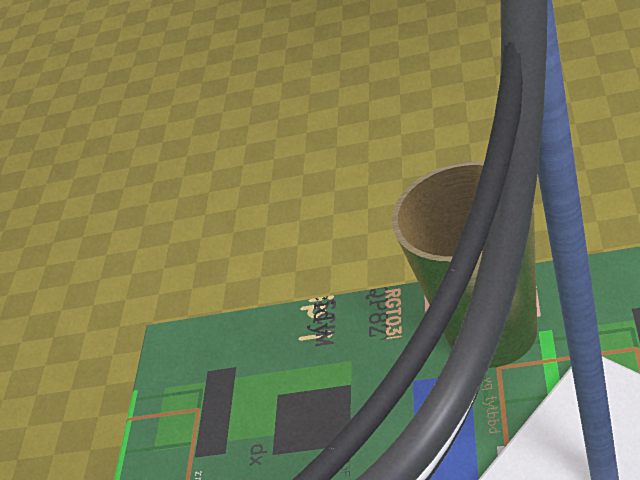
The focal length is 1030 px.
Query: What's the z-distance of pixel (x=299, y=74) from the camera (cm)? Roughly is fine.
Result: 201
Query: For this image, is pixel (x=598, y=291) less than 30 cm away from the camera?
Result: No.
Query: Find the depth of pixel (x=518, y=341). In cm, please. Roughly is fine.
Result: 52
